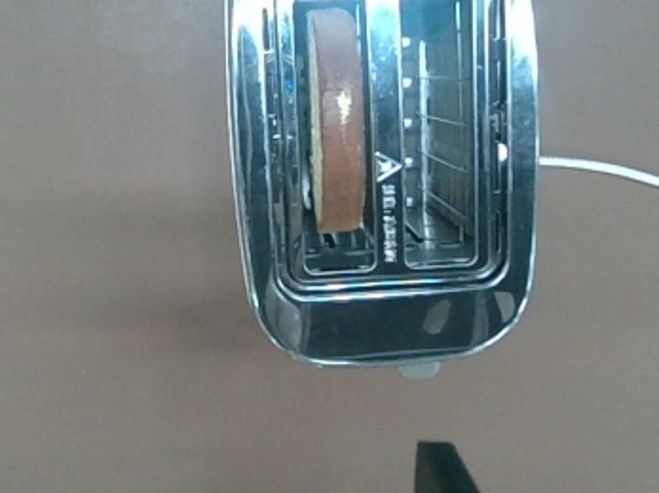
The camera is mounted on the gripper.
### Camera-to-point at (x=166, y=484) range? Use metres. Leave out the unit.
0.601

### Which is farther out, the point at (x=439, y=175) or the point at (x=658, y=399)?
point at (x=658, y=399)

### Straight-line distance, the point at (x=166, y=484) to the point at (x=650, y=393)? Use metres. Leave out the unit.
0.396

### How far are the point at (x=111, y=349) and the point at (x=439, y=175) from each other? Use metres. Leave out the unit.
0.292

